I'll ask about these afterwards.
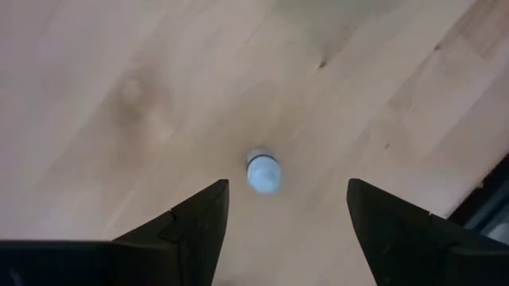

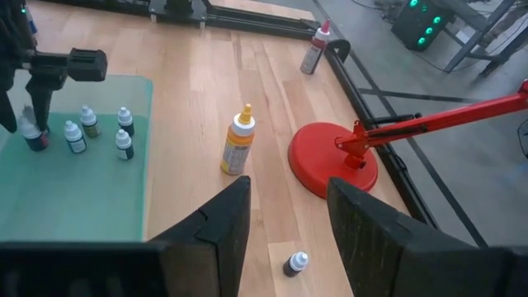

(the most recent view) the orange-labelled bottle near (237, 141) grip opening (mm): 32
